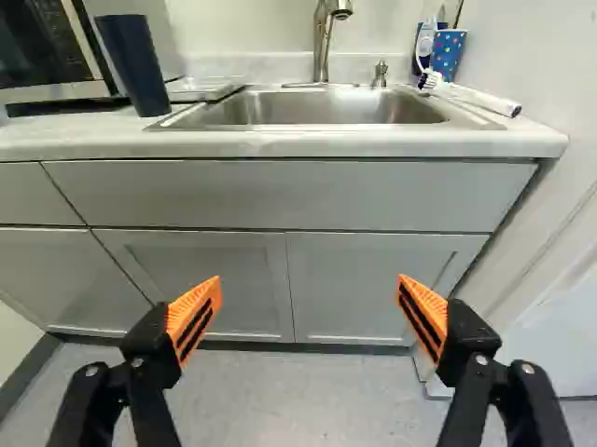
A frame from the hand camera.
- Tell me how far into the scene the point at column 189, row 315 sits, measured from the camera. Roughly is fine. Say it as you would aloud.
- One hundred thirty-four millimetres.
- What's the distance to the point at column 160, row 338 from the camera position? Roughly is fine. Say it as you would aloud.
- One hundred eleven millimetres.
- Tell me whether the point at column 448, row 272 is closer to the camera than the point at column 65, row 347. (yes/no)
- Yes.
